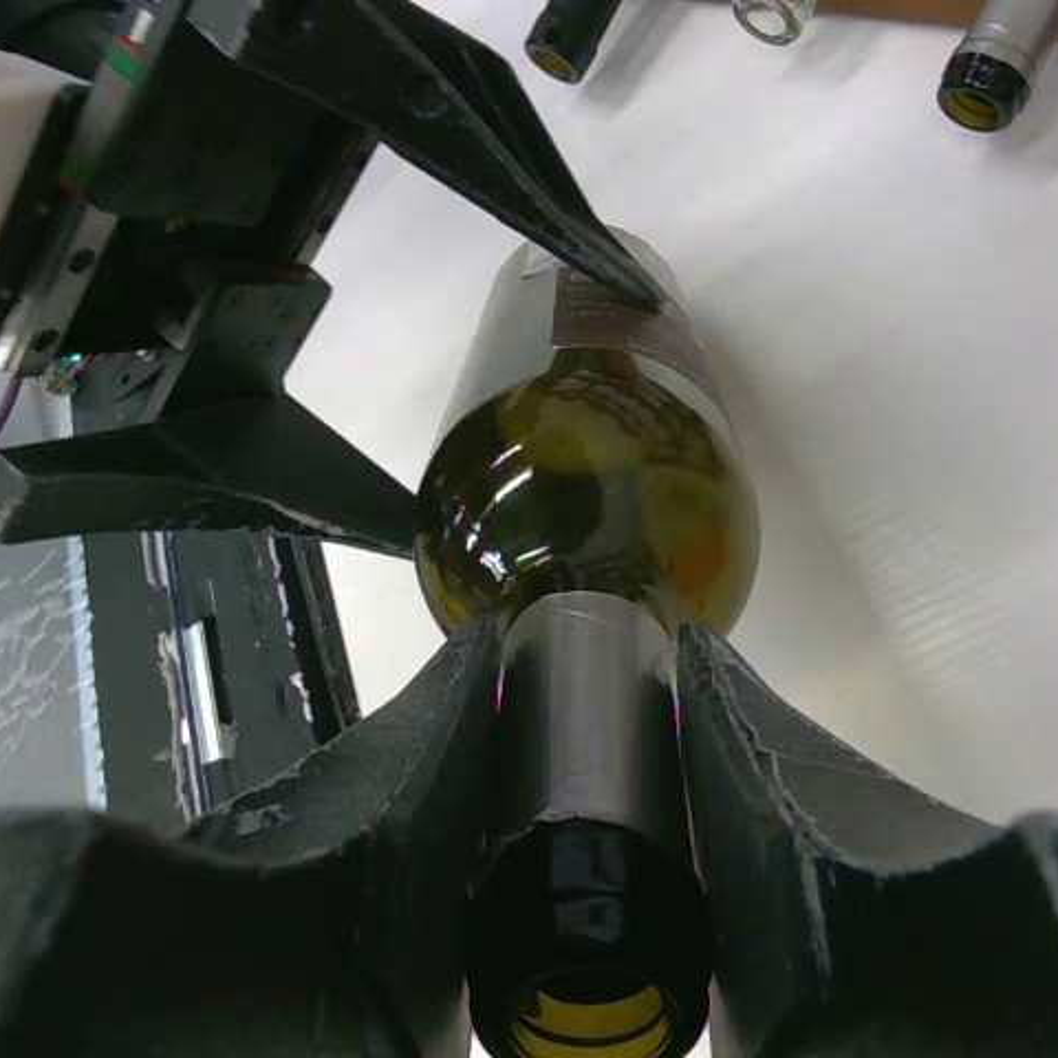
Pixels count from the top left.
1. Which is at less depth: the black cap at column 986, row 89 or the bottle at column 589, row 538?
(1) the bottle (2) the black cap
1
